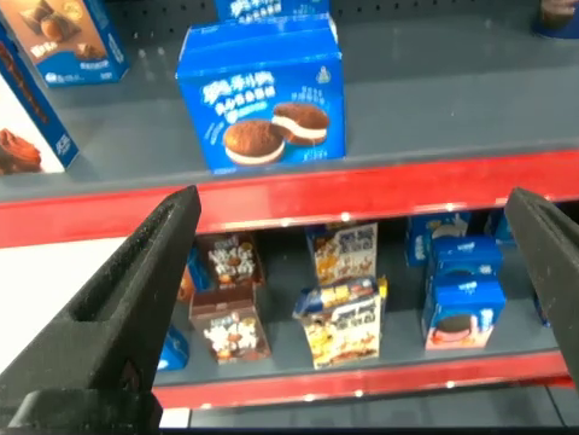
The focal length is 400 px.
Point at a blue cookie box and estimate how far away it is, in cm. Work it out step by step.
Location: (272, 58)
Endpoints: (185, 103), (343, 82)
Apparent span = sqrt((343 - 185)^2 + (103 - 82)^2) = 159 px
True span: about 10.4 cm
Distance = focal length * true span / apparent span = 400 * 10.4 / 159 = 26.2 cm
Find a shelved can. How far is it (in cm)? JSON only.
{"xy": [567, 19], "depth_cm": 41.3}
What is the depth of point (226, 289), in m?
0.572
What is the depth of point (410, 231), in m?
0.680
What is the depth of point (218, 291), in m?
0.571
